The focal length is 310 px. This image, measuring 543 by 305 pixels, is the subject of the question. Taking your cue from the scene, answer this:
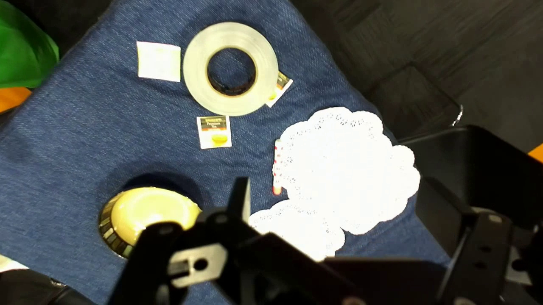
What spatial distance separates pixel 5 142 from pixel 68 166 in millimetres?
98

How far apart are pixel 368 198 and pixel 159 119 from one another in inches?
19.02

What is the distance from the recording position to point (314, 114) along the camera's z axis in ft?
1.941

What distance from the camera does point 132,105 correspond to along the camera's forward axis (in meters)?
0.528

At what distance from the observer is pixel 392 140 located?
2.181ft

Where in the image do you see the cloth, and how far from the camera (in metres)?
(105, 127), 0.539 metres

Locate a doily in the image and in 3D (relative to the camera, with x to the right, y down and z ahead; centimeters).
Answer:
(350,169), at (16.4, 3.4, 67.2)

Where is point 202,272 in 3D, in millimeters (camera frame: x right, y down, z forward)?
(-27, 44, 115)

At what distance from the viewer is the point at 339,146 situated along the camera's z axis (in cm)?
63.7

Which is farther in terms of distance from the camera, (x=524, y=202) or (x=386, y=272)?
(x=524, y=202)

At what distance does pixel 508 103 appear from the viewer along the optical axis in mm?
1550

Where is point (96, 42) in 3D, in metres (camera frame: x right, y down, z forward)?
(-0.269, -0.169, 0.472)

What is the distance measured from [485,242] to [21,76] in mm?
1255

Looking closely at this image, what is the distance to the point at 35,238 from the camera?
24.99 inches

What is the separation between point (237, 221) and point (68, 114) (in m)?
0.530

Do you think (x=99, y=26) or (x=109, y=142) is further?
(x=109, y=142)

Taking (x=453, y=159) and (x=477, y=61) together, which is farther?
(x=477, y=61)

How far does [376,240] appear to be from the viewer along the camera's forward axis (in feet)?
2.664

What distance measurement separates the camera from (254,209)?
0.685 m
